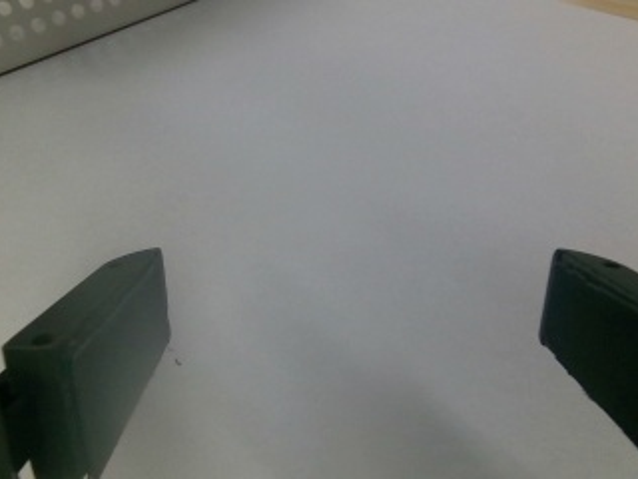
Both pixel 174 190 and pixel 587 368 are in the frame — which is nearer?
pixel 587 368

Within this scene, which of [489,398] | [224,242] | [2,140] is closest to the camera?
[489,398]

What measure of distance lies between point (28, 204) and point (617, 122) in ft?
1.013

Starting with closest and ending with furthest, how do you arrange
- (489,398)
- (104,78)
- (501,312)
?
(489,398), (501,312), (104,78)

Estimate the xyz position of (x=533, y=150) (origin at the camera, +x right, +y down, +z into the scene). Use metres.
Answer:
(0.109, -0.045, 0.221)

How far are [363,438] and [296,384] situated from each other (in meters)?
0.028

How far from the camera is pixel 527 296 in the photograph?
0.166m

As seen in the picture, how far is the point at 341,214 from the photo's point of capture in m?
0.199

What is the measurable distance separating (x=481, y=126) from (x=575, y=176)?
0.179ft

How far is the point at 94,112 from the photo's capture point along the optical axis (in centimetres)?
26.6

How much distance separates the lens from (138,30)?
341 mm

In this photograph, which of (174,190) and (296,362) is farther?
(174,190)

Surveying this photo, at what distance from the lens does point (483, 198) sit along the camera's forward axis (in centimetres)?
20.1

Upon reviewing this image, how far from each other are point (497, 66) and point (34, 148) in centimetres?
28.3

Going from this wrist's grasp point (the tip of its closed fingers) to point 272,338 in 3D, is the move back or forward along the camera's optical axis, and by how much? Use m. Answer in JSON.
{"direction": "forward", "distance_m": 0.048}

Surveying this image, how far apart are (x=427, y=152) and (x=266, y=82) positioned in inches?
4.66

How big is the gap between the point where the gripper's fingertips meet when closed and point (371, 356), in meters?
0.056

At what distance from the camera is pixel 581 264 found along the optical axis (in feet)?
0.274

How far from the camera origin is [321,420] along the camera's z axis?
141 mm

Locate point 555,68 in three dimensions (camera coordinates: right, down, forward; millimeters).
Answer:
(147, -106, 269)

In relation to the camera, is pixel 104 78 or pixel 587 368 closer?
pixel 587 368

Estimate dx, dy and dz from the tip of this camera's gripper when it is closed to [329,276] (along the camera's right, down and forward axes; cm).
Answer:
(-0.3, 0.9, 6.5)

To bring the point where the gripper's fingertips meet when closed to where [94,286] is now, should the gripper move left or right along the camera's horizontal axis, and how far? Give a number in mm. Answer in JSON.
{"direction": "left", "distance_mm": 48}

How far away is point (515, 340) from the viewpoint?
0.509ft

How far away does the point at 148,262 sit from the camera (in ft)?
0.284

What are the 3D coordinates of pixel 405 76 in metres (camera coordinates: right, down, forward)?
(0.055, -0.103, 0.273)

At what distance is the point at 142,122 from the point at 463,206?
0.188 metres
